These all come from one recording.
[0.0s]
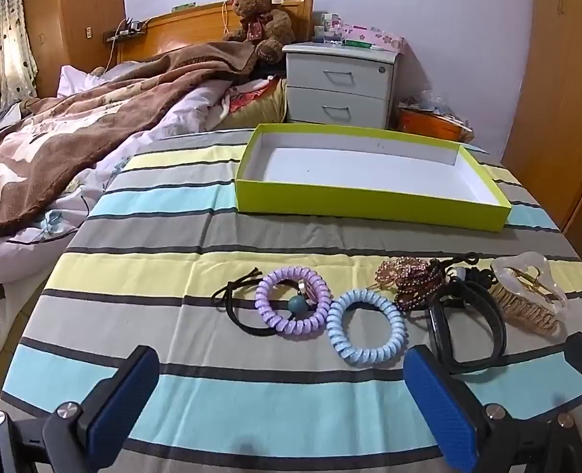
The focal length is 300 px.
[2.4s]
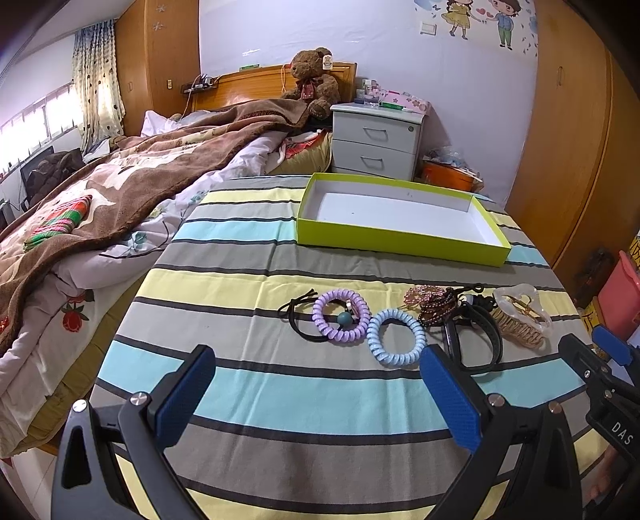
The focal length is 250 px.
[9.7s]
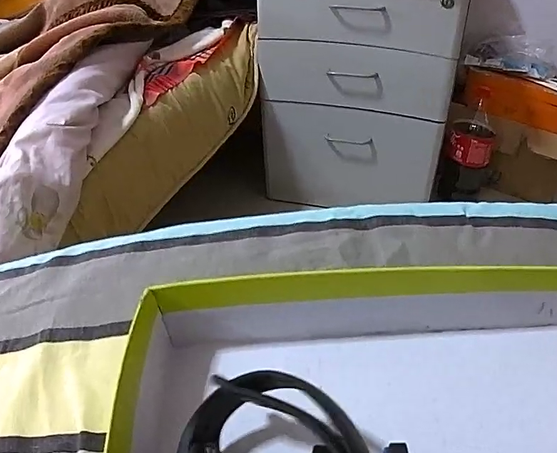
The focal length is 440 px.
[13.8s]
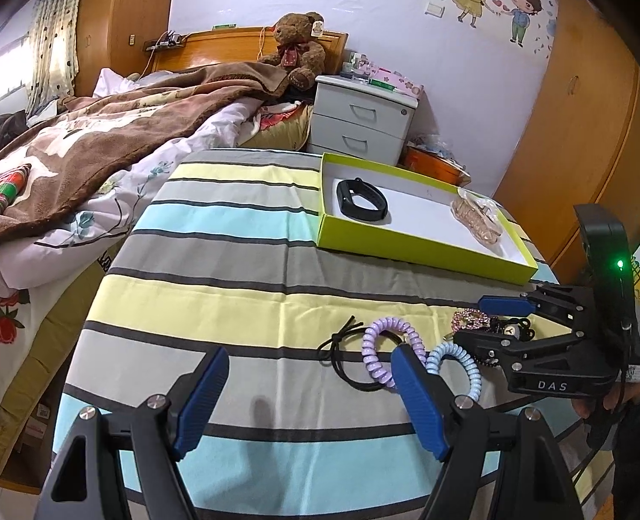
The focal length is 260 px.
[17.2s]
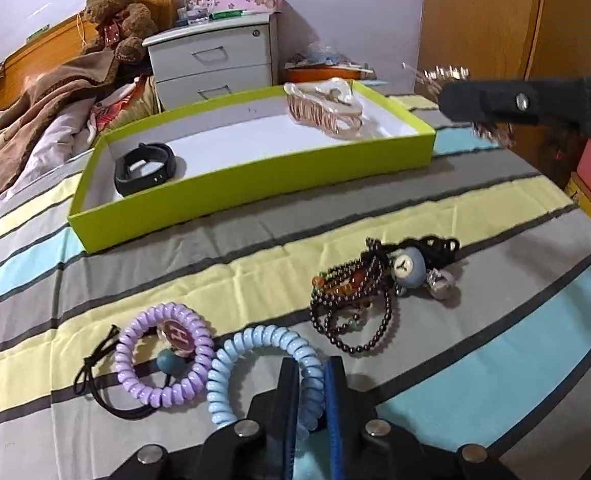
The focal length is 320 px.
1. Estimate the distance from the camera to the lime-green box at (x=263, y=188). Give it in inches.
It's roughly 8.2 in from the lens.
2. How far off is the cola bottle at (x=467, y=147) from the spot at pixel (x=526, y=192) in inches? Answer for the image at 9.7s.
About 10.9 in apart.
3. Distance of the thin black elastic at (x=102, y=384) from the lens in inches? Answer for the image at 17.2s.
Its depth is about 4.9 in.
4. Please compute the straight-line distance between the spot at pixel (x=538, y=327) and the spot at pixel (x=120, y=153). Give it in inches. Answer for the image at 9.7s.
Best guess: 23.3 in.
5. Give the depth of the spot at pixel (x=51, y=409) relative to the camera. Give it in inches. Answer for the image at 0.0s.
I'd estimate 4.7 in.
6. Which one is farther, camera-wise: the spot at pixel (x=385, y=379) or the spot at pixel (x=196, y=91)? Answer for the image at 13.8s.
I'd go with the spot at pixel (x=196, y=91).
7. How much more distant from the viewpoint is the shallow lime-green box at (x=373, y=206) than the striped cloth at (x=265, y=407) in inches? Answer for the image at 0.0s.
Roughly 4.4 in farther from the camera.
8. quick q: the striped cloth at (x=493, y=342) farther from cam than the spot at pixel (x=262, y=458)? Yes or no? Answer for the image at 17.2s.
Yes
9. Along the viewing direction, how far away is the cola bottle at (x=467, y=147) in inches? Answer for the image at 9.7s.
The cola bottle at (x=467, y=147) sits about 36.0 in away.
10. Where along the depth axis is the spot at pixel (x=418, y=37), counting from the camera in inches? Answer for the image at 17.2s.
Somewhere near 45.1 in.
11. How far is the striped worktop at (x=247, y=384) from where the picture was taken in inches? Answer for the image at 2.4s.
I'd say 6.5 in.
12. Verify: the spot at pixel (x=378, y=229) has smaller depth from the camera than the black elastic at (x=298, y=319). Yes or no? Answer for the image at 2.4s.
No
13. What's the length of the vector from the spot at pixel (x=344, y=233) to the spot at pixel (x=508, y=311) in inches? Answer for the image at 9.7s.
Around 3.4 in, point to point.
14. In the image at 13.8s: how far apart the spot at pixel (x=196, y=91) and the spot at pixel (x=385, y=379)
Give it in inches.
It's about 42.8 in.
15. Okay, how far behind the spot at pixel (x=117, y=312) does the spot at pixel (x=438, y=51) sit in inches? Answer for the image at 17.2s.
by 31.5 in
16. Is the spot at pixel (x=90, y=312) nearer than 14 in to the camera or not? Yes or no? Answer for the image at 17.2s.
Yes
